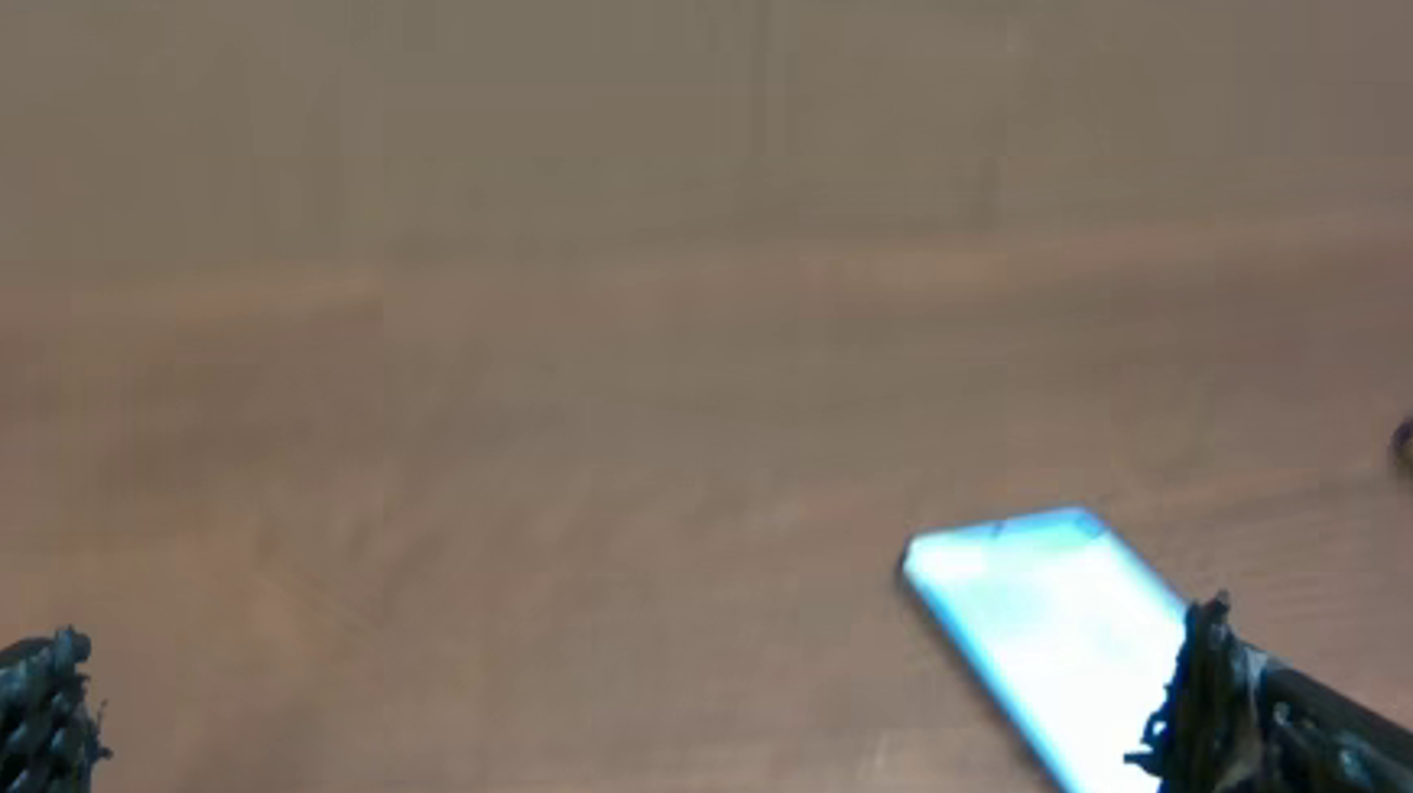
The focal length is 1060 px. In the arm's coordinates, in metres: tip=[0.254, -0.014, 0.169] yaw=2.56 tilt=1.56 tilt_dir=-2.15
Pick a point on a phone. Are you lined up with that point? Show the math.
Phone: at (1057, 612)
Going straight down, the gripper lands: below the image
Error right in the image ≈ 0.149 m
Error up in the image ≈ 0.194 m
Image right, in the arm's axes = (cos(yaw), sin(yaw)) = (cos(2.56), sin(2.56)) = (-0.836, 0.549)
Image up, in the arm's axes = (-sin(yaw), cos(yaw)) = (-0.549, -0.836)
Move = error right · image right + error up · image up = 0.149 · (-0.836, 0.549) + 0.194 · (-0.549, -0.836) = (-0.231, -0.080) m
Goal = tip + move = (0.254, -0.014) + (-0.231, -0.080) = (0.023, -0.094) m
Distance to move = √((-0.231)² + (-0.080)²) = 0.244 m
Lined up (within 0.02 m)? 0.244 ≥ 0.02, so no
